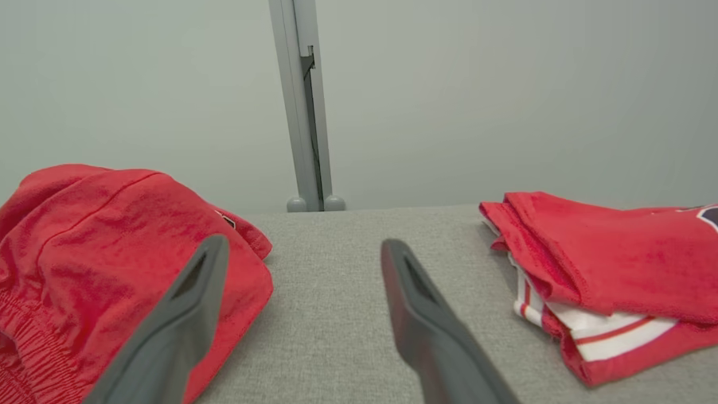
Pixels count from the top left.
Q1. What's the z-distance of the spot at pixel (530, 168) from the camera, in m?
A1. 0.681 meters

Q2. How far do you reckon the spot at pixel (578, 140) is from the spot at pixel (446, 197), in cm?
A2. 21.6 centimeters

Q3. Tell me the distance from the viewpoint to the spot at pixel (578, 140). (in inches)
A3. 25.8 inches

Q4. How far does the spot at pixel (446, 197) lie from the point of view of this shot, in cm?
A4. 71.1 centimeters

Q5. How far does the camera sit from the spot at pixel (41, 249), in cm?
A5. 18.4 centimeters

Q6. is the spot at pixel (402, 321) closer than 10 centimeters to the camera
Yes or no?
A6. Yes

